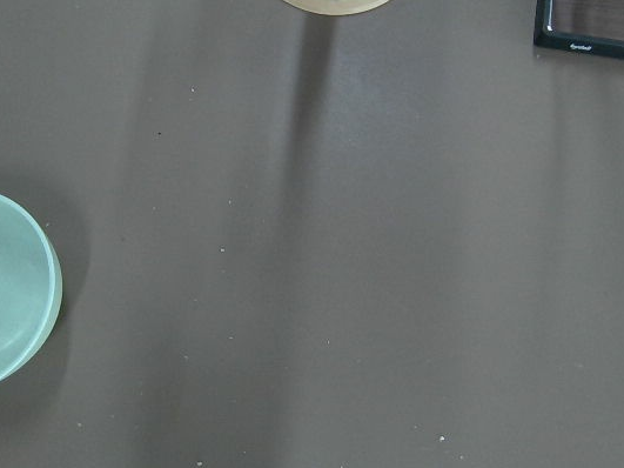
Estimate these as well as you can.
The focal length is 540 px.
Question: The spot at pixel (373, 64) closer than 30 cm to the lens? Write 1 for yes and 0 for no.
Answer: 0

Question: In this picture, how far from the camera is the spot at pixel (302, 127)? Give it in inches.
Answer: Roughly 16.6 in.

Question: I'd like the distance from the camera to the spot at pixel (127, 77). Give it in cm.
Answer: Somewhere near 42.9 cm.

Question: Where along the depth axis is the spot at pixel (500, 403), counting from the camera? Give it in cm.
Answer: Looks like 38.0 cm.

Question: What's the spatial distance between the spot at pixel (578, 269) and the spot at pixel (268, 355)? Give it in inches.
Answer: About 9.2 in, straight-line.

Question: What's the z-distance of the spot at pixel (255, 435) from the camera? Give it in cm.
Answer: I'd estimate 37.2 cm.

